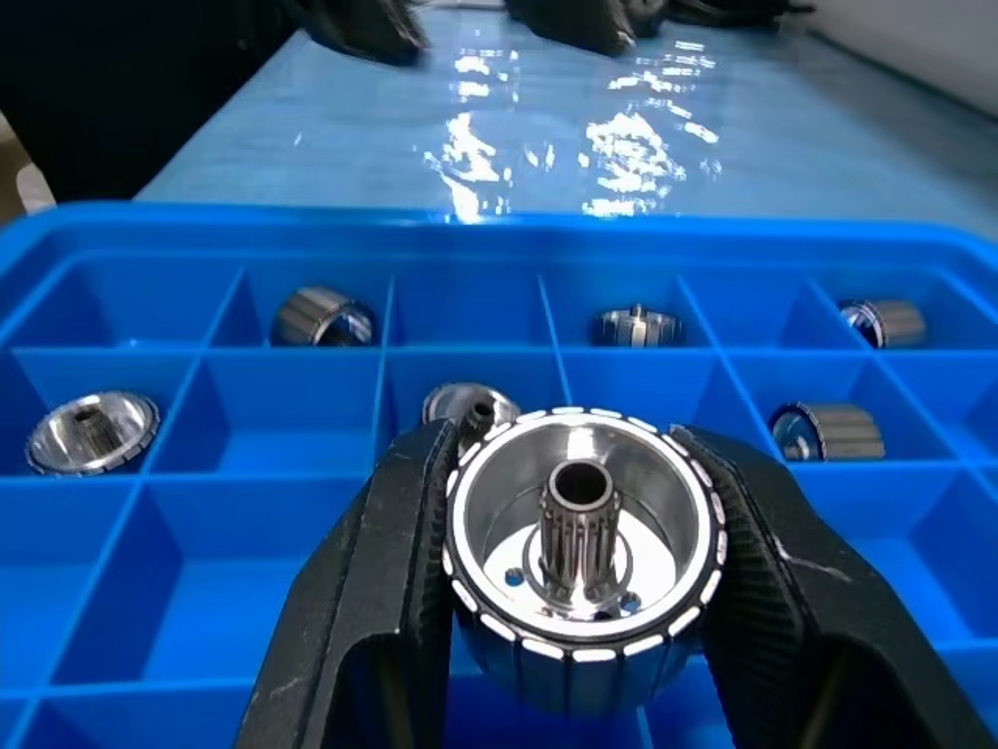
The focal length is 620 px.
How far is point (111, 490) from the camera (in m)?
0.14
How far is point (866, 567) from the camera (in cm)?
6.5
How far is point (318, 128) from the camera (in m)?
0.42
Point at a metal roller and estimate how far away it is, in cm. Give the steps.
Pixel: (587, 542)
Edges: (578, 714), (591, 410)
Span in pixels = √((591 − 578)² + (714 − 410)²) = 304 px
Physical span ≈ 3.8 cm
Depth = focal length × physical span ÷ span in pixels = 620 × 3.8 ÷ 304 = 7.8 cm
